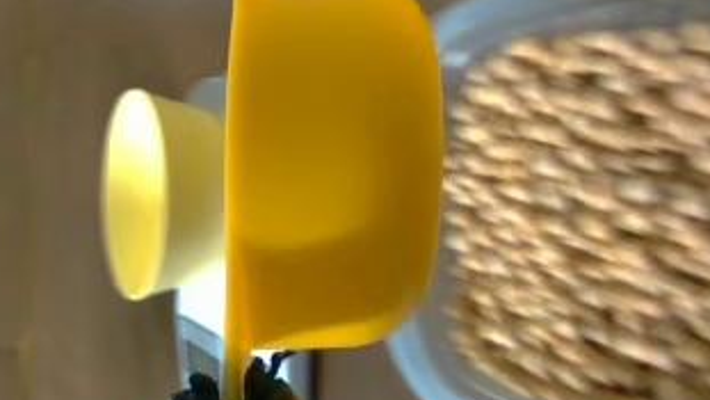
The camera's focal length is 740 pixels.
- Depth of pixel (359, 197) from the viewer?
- Around 10.0 cm.
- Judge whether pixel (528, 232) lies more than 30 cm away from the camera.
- No.
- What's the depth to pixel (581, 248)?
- Around 19.9 cm.
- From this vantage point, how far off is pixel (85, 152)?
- Around 81.7 cm.
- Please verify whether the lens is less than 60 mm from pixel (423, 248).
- No.
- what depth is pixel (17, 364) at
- Around 111.1 cm.
